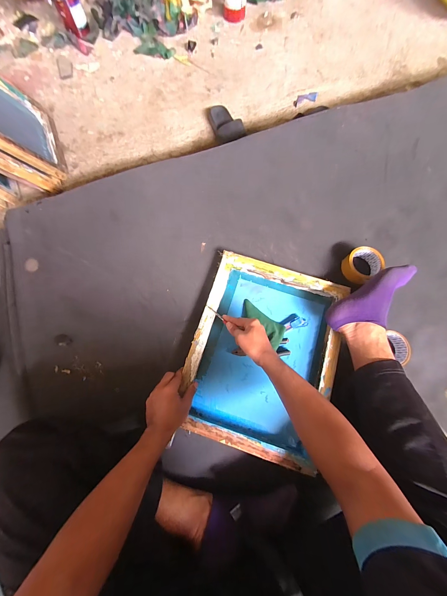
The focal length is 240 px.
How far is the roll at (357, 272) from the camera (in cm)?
65.1
